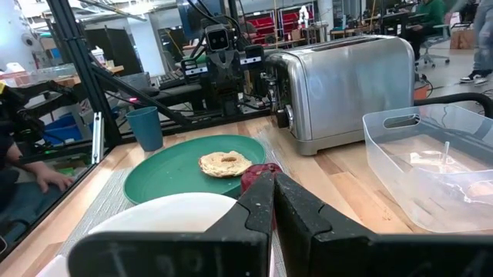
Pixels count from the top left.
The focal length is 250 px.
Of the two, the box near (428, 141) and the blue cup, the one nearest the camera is the box.
